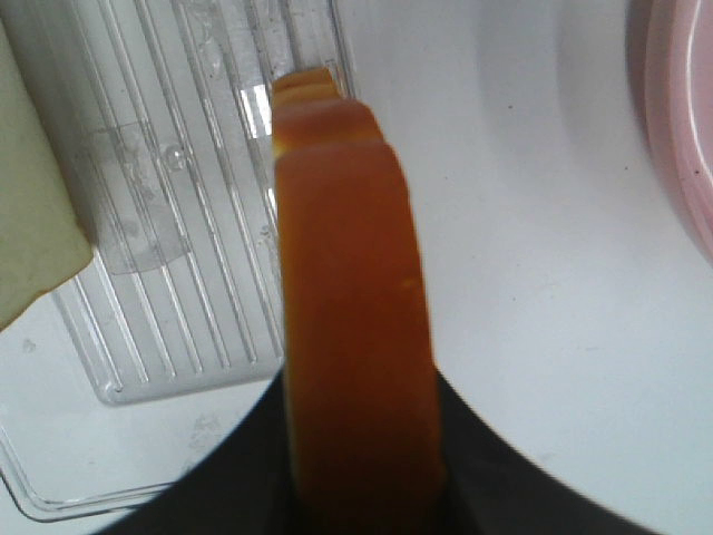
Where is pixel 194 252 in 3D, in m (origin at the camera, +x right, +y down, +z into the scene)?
(-0.060, 0.003, 0.207)

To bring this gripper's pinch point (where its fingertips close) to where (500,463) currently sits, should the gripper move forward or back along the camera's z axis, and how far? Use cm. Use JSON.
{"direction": "back", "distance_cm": 4.6}

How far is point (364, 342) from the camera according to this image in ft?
0.225

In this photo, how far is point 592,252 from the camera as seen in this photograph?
20.5 cm

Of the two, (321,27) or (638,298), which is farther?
(638,298)

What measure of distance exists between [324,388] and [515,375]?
172mm

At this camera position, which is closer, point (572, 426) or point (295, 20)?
point (295, 20)

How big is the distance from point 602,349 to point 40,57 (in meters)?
0.229

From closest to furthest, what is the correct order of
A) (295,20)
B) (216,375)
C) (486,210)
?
(295,20) < (486,210) < (216,375)

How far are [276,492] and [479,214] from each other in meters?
0.150

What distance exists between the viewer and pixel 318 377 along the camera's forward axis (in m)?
0.069

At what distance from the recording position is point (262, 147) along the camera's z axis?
194 mm

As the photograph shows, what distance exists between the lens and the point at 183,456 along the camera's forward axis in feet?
0.769

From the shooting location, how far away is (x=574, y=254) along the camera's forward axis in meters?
0.205

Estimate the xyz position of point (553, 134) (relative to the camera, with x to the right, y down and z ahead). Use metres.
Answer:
(0.069, -0.038, 0.191)

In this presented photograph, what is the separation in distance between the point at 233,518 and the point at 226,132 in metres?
0.151

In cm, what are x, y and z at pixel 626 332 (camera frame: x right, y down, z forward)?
(10.6, 3.5, 21.6)

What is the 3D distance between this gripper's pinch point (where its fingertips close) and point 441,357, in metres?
0.106

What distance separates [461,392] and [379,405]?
0.550 feet

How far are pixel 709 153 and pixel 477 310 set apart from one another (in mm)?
94

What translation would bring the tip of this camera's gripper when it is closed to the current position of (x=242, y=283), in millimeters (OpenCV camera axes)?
(-43, -16, 90)

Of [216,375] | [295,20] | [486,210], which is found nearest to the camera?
[295,20]

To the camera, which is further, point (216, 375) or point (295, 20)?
point (216, 375)

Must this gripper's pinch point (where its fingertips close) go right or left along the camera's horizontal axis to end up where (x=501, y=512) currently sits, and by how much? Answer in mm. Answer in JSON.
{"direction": "right", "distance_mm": 17}

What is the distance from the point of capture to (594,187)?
7.77 inches

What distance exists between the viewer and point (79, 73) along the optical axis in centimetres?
18.6

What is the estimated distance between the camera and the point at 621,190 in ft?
0.649
